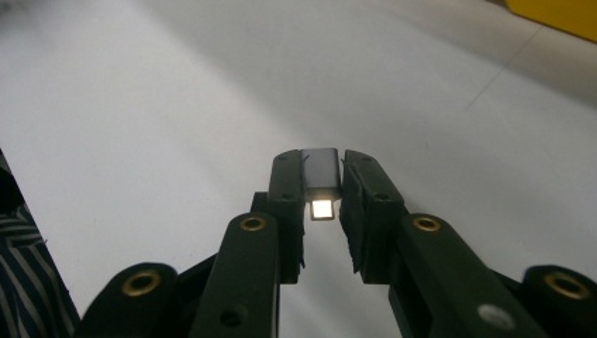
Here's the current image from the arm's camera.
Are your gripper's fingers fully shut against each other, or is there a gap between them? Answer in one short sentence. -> There is a gap between the fingers.
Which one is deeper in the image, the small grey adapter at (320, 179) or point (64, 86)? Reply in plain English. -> Point (64, 86) is further away.
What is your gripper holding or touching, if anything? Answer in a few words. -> A small grey adapter
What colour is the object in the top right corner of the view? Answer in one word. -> Yellow
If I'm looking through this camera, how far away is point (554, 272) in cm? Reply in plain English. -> The camera is 5.9 cm from point (554, 272).
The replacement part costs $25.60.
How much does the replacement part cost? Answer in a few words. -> It costs $25.60
